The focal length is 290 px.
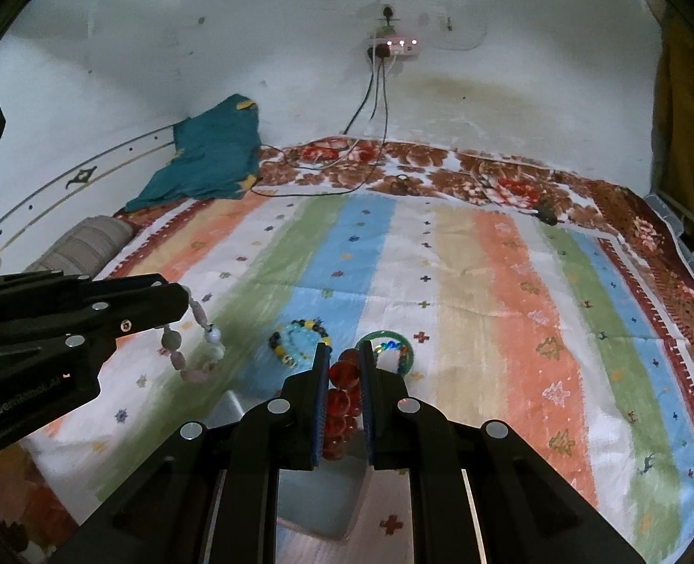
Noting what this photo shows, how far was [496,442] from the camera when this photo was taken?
0.06 m

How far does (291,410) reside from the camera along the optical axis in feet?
0.24

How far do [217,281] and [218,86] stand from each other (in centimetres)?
102.7

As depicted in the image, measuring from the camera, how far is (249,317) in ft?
1.27

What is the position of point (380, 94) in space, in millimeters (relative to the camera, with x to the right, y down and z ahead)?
(114, -655, 834)

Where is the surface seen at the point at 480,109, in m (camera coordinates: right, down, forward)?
(0.454, -0.592, 0.763)

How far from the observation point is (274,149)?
1002 mm

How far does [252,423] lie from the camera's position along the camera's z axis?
6.8cm

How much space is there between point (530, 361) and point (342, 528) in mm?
294

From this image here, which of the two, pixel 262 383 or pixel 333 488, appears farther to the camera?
pixel 262 383

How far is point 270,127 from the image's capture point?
3.294 feet

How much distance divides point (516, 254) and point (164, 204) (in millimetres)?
987

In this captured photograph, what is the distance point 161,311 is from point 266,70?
1.15 meters

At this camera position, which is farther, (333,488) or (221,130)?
(221,130)

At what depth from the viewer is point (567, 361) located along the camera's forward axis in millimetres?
292

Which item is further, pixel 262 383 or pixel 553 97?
pixel 553 97

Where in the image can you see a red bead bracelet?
(342, 398)

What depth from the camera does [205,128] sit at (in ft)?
3.07
